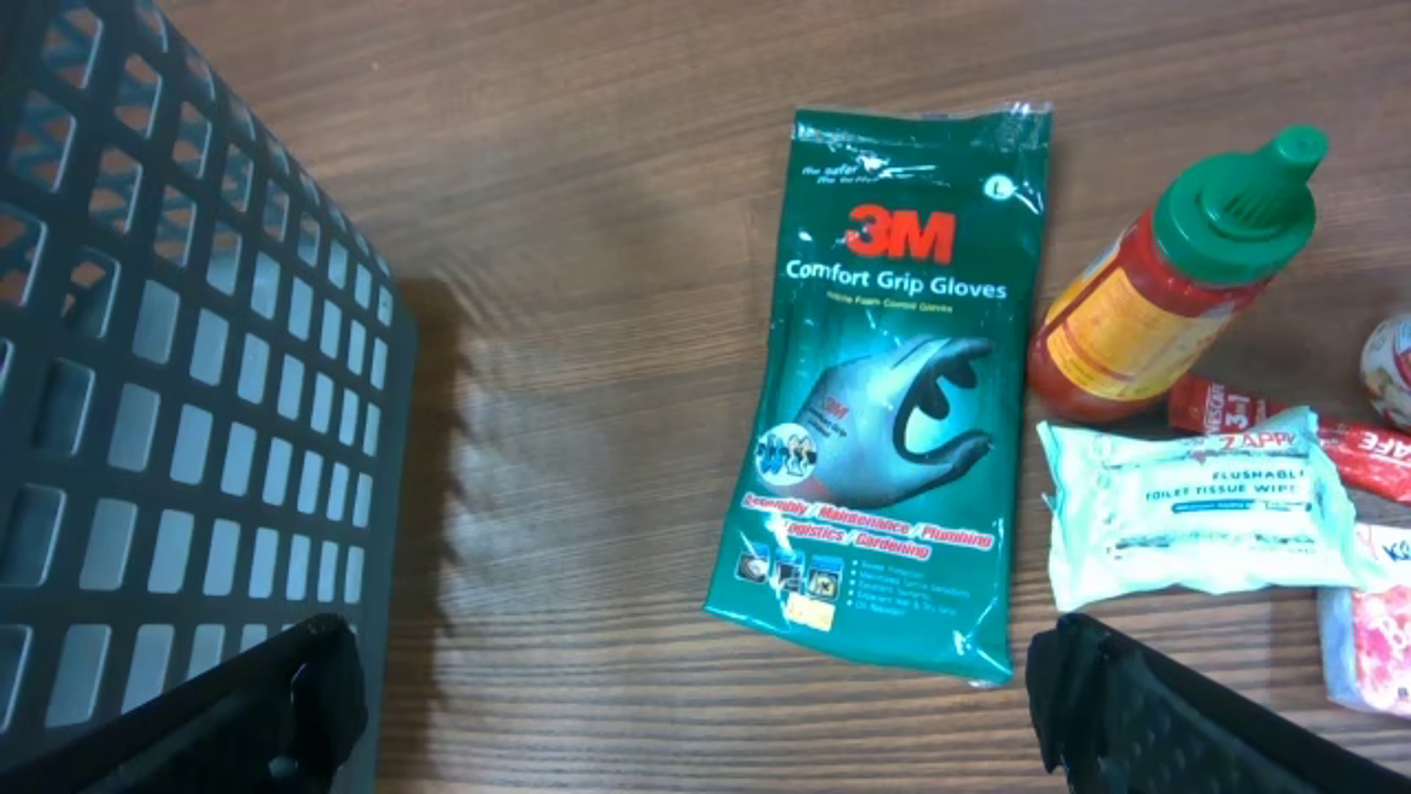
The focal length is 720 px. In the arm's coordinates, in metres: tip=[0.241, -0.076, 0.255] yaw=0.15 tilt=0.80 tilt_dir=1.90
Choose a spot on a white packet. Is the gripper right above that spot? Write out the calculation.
White packet: pixel (1218, 514)
Where the gripper would land: (803, 648)
Error right in the picture: about 0.176 m
Error up in the picture: about 0.053 m
Picture right, in the arm's axes = (cos(yaw), sin(yaw)) = (cos(0.15), sin(0.15)) = (0.989, 0.149)
Picture up, in the arm's axes = (-sin(yaw), cos(yaw)) = (-0.149, 0.989)
Move = error right * picture right + error up * picture up = 0.176 * (0.989, 0.149) + 0.053 * (-0.149, 0.989) = (0.166, 0.079) m
New position = tip + move = (0.241, -0.076) + (0.166, 0.079) = (0.407, 0.003) m
Distance to move = sqrt(0.166^2 + 0.079^2) = 0.184 m
Lined up (within 0.02 m)? 0.184 >= 0.02, so no
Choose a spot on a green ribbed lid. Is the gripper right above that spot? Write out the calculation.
Green ribbed lid: pixel (1237, 217)
Where the gripper would land: (803, 648)
Error right in the picture: about 0.141 m
Error up in the picture: about 0.122 m
Picture right, in the arm's axes = (cos(yaw), sin(yaw)) = (cos(0.15), sin(0.15)) = (0.989, 0.149)
Picture up, in the arm's axes = (-sin(yaw), cos(yaw)) = (-0.149, 0.989)
Move = error right * picture right + error up * picture up = 0.141 * (0.989, 0.149) + 0.122 * (-0.149, 0.989) = (0.121, 0.142) m
New position = tip + move = (0.241, -0.076) + (0.121, 0.142) = (0.362, 0.066) m
Distance to move = sqrt(0.121^2 + 0.142^2) = 0.187 m
Lined up (within 0.02 m)? 0.187 >= 0.02, so no
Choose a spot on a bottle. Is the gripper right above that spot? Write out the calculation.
Bottle: pixel (1134, 320)
Where the gripper would land: (803, 648)
Error right in the picture: about 0.129 m
Error up in the picture: about 0.114 m
Picture right, in the arm's axes = (cos(yaw), sin(yaw)) = (cos(0.15), sin(0.15)) = (0.989, 0.149)
Picture up, in the arm's axes = (-sin(yaw), cos(yaw)) = (-0.149, 0.989)
Move = error right * picture right + error up * picture up = 0.129 * (0.989, 0.149) + 0.114 * (-0.149, 0.989) = (0.111, 0.132) m
New position = tip + move = (0.241, -0.076) + (0.111, 0.132) = (0.352, 0.056) m
Distance to move = sqrt(0.111^2 + 0.132^2) = 0.172 m
Lined up (within 0.02 m)? 0.172 >= 0.02, so no
